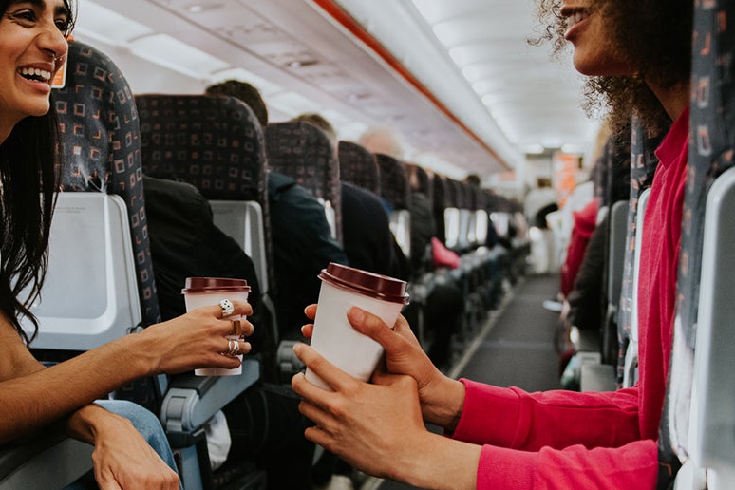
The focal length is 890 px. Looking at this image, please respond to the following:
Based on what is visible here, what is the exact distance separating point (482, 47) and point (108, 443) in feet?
36.0

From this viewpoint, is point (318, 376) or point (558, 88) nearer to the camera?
point (318, 376)

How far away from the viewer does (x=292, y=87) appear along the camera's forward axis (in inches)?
426

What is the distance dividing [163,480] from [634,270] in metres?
1.01

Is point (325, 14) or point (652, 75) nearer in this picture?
point (652, 75)

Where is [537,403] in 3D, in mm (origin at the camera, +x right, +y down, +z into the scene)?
(255, 246, 1429)

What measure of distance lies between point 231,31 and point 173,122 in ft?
16.9

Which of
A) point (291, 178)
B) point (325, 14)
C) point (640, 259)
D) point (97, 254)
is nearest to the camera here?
point (640, 259)

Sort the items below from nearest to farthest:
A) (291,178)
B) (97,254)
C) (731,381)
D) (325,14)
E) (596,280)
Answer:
(731,381), (97,254), (291,178), (596,280), (325,14)

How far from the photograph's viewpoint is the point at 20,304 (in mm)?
1709

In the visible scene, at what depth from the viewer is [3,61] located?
1.54 meters

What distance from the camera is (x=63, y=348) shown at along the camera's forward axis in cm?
201

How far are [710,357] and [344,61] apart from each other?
27.2ft

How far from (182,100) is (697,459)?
208 centimetres

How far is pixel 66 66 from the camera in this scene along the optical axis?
1.83m

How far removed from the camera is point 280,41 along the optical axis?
802 cm

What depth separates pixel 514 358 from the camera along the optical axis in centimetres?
704

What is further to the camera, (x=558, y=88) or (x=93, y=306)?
(x=558, y=88)

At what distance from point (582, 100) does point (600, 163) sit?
6.89 ft

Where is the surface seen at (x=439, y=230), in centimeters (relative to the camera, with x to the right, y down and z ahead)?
(54, -11, 735)

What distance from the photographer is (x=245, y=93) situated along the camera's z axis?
3.65 metres

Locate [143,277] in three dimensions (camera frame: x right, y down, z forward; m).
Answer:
(-0.50, 0.07, 1.96)

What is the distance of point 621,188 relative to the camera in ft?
10.7
